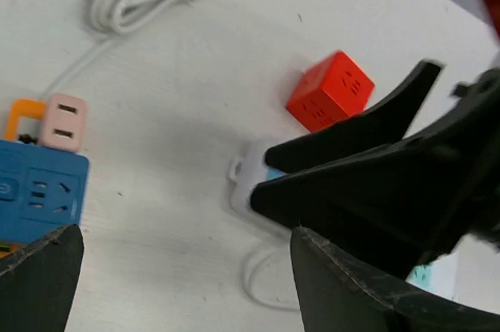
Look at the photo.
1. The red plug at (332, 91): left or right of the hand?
right
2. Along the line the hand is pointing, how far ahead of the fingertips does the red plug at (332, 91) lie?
25.6 cm
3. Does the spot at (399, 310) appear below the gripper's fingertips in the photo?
yes
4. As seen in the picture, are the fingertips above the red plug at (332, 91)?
no
